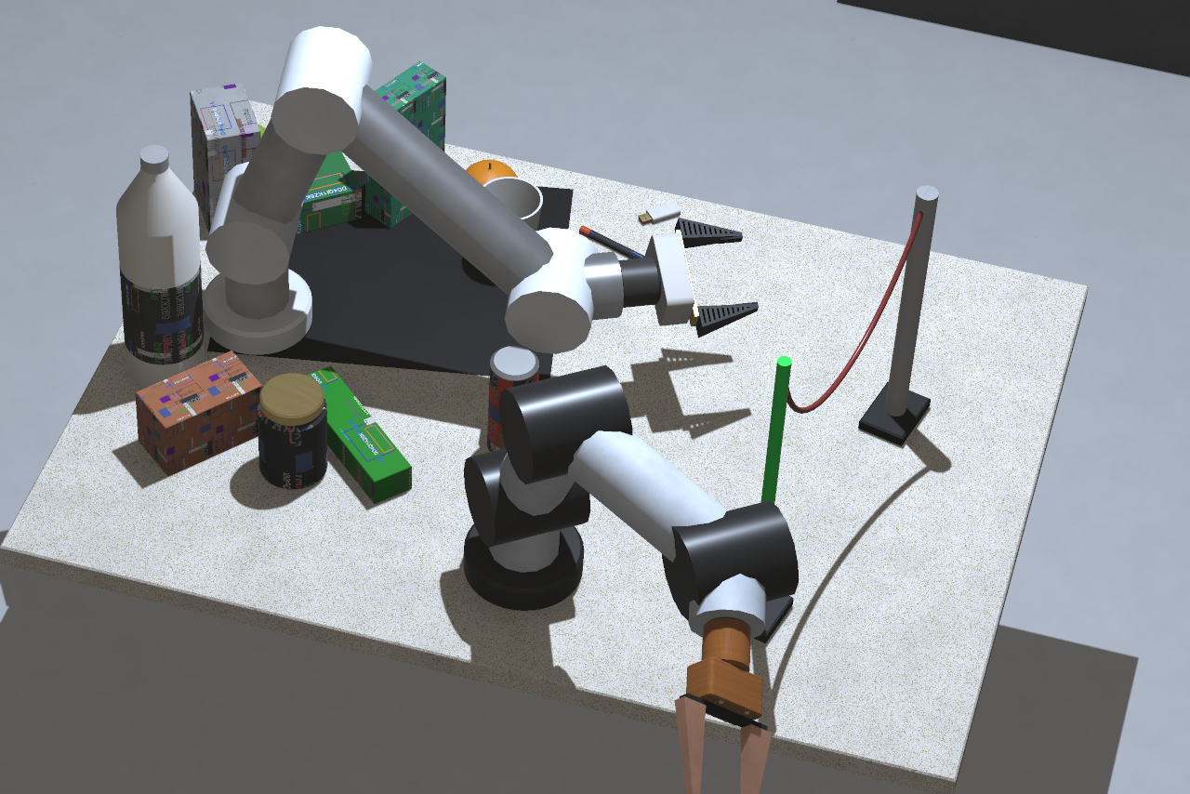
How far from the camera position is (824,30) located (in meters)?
5.506

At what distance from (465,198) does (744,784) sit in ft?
2.514

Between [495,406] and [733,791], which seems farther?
[733,791]

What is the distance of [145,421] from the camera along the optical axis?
12.826ft

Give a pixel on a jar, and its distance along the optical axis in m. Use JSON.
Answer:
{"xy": [292, 431], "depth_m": 3.843}

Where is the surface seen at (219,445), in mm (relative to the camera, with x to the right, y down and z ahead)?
(-410, 53, 3937)

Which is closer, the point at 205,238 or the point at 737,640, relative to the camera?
the point at 737,640

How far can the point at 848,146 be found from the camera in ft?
17.449

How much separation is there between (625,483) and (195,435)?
1.974 feet

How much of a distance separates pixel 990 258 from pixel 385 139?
155.0cm

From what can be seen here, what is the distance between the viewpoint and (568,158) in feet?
17.293

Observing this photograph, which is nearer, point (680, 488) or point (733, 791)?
point (680, 488)

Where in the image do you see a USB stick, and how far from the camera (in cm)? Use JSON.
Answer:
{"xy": [660, 213], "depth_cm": 424.0}

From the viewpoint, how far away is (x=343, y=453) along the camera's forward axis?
3928 mm

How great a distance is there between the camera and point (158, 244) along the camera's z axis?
12.648 feet

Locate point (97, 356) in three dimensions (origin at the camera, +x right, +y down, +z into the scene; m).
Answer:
(-0.682, -0.055, 4.938)

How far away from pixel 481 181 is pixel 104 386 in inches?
19.98

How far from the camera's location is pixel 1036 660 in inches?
182.22

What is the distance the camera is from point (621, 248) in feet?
13.768
